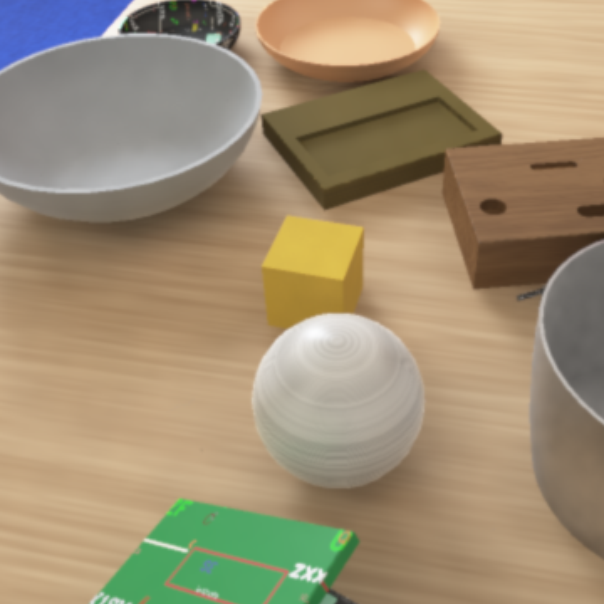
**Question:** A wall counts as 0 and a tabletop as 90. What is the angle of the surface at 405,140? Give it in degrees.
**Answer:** 89

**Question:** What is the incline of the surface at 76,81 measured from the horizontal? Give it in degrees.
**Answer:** 56

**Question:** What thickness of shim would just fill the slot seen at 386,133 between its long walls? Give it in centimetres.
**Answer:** 4.5

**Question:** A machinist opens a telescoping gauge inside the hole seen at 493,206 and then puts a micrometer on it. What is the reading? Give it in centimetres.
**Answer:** 1.3

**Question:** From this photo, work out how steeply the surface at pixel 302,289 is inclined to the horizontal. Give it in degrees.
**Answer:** 90

